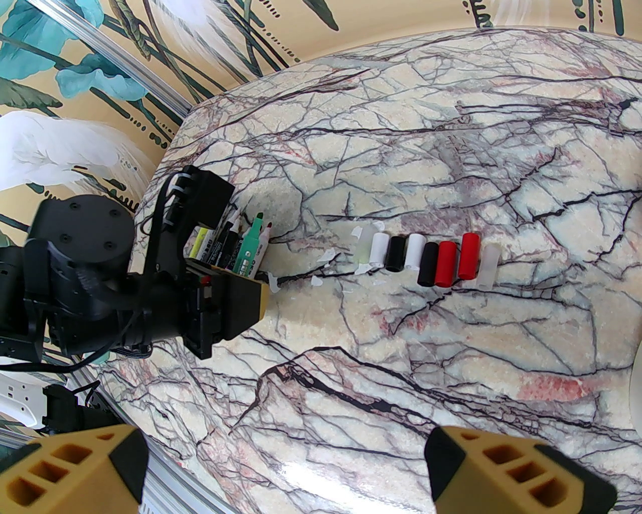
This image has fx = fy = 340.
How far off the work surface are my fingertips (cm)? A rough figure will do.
19cm.
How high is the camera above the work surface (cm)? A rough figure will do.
28cm.
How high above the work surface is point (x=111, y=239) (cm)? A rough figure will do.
22cm.
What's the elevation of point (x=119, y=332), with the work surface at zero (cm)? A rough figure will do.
17cm.
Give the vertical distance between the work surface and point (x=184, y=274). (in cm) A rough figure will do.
13cm.
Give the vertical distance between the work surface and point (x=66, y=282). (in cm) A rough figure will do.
23cm.
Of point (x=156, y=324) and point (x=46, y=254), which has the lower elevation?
Point (x=156, y=324).
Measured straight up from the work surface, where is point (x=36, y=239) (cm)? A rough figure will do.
26cm.
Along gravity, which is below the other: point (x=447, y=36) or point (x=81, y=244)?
Point (x=447, y=36).
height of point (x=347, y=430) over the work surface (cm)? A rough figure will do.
0cm.
